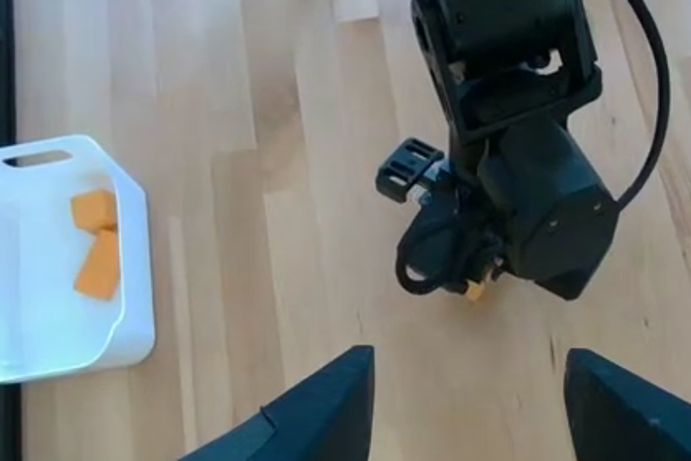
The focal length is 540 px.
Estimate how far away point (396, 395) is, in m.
0.48
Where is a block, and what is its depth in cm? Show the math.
Location: (98, 274)
Edges: (92, 295), (113, 231)
Apparent size = √((113 − 92)² + (295 − 231)²) = 67 px
Real size ≈ 6.4 cm
Depth = focal length × real size ÷ apparent size = 540 × 6.4 ÷ 67 = 51.6 cm
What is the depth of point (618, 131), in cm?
52.4
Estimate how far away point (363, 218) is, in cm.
51.4
